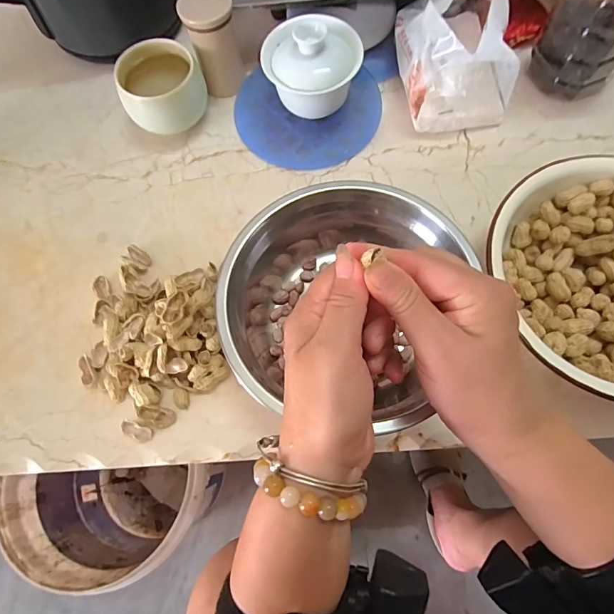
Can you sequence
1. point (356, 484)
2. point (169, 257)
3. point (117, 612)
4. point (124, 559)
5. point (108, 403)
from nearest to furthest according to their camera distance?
point (356, 484), point (108, 403), point (169, 257), point (124, 559), point (117, 612)

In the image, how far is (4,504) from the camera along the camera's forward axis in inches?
20.22

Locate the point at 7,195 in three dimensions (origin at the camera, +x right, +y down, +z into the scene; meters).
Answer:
(-0.306, -0.113, 0.411)

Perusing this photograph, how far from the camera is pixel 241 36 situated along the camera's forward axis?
19.02 inches

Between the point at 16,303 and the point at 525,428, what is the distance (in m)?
0.422

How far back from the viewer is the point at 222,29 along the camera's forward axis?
1.288 feet

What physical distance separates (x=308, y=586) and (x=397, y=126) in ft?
1.333

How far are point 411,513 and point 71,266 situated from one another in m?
0.660

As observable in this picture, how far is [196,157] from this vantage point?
42.1 centimetres

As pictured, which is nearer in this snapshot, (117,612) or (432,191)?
(432,191)

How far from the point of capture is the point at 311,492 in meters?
0.190

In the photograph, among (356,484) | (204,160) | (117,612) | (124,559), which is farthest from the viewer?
(117,612)

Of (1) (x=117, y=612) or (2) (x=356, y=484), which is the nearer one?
(2) (x=356, y=484)

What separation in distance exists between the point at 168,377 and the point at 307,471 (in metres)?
0.184

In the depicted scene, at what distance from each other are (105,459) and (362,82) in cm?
44.0

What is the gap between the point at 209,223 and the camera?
392 mm

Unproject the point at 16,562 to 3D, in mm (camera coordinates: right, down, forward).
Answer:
(-355, 313, 485)

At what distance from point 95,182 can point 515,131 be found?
1.426 feet

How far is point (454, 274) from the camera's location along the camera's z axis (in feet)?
0.662

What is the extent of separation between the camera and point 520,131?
0.411m

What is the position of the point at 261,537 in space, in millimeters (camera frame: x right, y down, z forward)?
(-23, 113, 194)

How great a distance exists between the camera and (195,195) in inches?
15.93

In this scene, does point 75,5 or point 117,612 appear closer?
point 75,5
